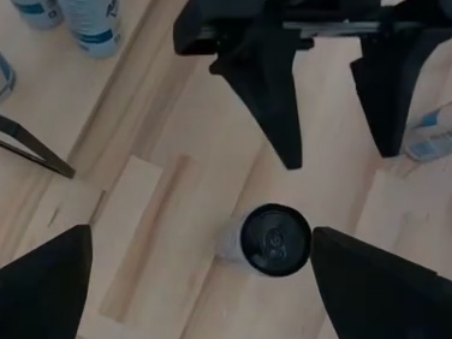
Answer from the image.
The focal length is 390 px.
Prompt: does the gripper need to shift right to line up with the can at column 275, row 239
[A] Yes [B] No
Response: A

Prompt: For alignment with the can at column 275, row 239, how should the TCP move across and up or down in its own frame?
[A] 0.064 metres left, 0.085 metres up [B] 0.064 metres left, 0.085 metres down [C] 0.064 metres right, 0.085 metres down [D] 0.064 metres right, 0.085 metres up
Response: C

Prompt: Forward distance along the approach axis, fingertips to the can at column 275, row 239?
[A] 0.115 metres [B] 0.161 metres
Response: B

